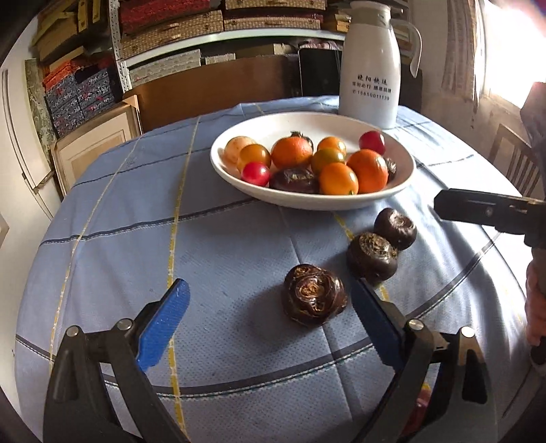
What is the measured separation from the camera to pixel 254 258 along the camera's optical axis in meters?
0.168

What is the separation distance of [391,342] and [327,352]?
0.205 feet

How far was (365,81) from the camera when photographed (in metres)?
0.312

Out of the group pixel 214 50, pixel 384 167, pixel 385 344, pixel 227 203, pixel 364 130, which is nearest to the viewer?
pixel 385 344

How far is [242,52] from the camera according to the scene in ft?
2.839

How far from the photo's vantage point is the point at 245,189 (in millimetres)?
178

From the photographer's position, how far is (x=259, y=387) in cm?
9.9

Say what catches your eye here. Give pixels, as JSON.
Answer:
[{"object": "white bowl", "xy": [403, 177]}]

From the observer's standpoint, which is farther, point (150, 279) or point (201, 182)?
point (201, 182)

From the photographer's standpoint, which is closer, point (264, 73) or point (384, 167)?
point (384, 167)

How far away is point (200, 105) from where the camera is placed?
3.023 feet

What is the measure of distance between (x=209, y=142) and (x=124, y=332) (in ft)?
1.133

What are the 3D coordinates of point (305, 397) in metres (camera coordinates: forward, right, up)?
(0.092, 0.021, -0.103)

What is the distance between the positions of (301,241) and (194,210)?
11.8 cm

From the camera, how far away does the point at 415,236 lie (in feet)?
0.490

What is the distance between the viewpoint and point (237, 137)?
24.0 centimetres

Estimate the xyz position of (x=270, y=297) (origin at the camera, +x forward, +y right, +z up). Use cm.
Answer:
(14.4, 0.0, -5.2)

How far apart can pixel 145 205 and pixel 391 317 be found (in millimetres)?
269
